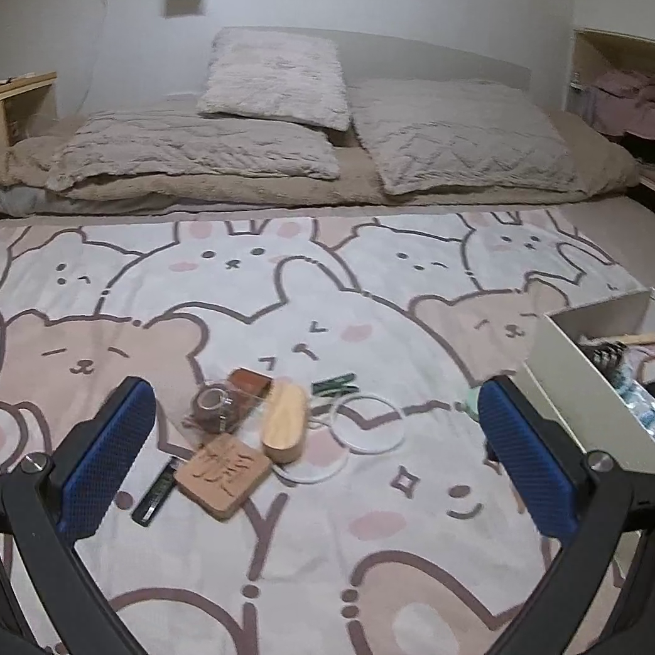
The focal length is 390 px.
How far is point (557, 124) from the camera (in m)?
1.14
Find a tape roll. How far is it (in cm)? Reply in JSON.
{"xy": [214, 407], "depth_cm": 35.2}
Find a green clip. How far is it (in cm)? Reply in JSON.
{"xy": [333, 384], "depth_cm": 40.7}
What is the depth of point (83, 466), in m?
0.07
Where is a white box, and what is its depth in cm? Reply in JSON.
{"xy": [578, 373], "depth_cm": 30.9}
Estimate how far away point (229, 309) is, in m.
0.53
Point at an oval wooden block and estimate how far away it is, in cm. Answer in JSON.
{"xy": [286, 423], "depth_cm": 35.1}
